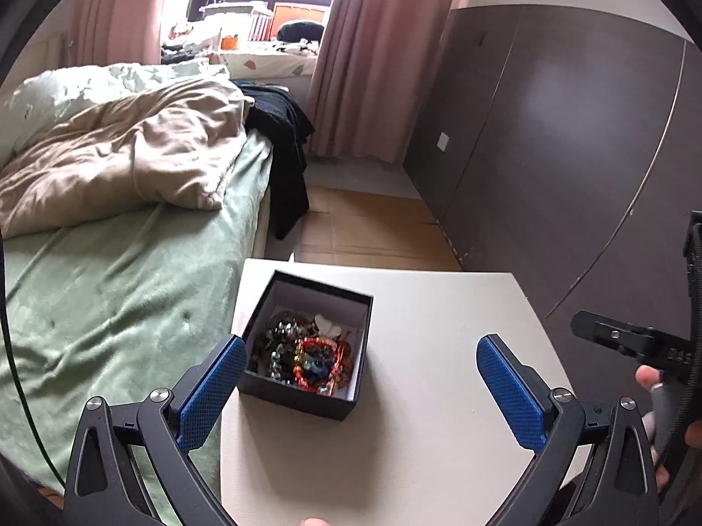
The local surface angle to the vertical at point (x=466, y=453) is 90 degrees.
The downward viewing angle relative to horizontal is 43 degrees.
